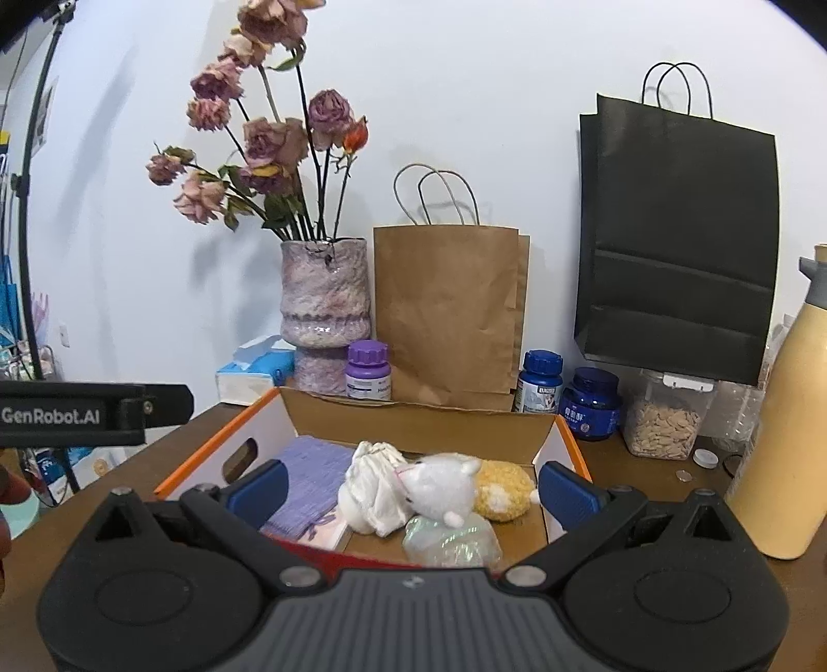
Question: how wide the white plush toy @ (440,486) is, in centimeters? Answer in JSON.
Answer: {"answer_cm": 5.4}

Question: Need depth of the crumpled white wrapping @ (378,481) from the camera. Use centimeters. Answer in JSON.
Answer: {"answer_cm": 29.6}

Question: From where this photo was taken, how far away is the white plush toy @ (440,486), in centimeters? Answer in JSON.
Answer: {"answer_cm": 25.8}

